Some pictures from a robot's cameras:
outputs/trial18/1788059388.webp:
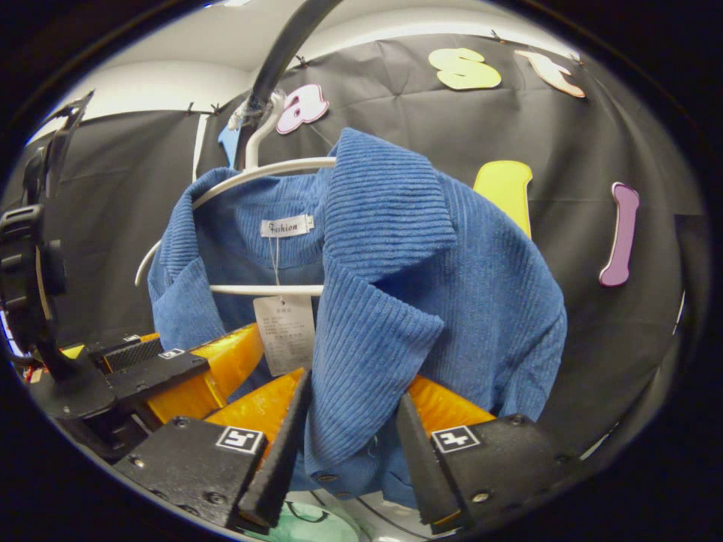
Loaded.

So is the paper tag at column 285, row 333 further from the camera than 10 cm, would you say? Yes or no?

yes

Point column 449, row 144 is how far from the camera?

It's 49.2 cm away.

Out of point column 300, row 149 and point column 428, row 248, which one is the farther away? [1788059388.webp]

That would be point column 300, row 149.

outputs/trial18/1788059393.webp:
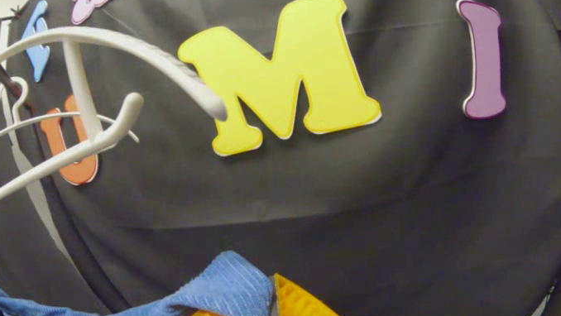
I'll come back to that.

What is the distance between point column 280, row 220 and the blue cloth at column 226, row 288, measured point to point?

Estimated: 45.8 cm.

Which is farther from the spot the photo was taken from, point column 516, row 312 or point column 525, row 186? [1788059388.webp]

Point column 525, row 186.

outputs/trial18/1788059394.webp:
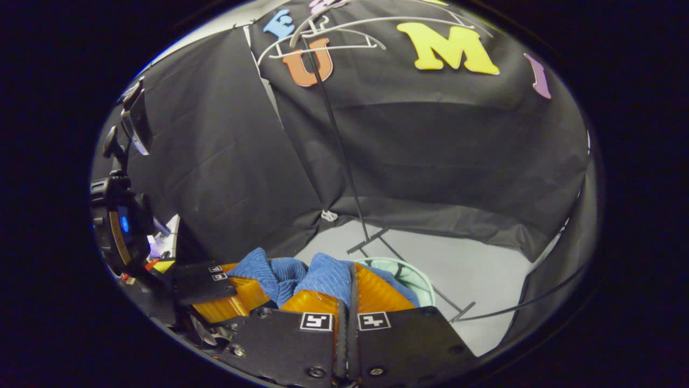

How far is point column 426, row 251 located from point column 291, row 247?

It comes to 88.8 cm.

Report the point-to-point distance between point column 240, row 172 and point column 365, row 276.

Estimated: 104.4 cm.

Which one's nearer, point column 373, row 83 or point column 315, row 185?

Point column 373, row 83 sits closer.

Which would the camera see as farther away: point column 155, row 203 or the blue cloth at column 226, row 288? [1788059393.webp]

The more distant is point column 155, row 203.

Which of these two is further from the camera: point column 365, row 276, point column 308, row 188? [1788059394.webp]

That would be point column 308, row 188.

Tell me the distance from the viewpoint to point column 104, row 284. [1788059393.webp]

Depth: 77.7 cm.

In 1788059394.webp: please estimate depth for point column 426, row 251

Roughly 86.9 cm.

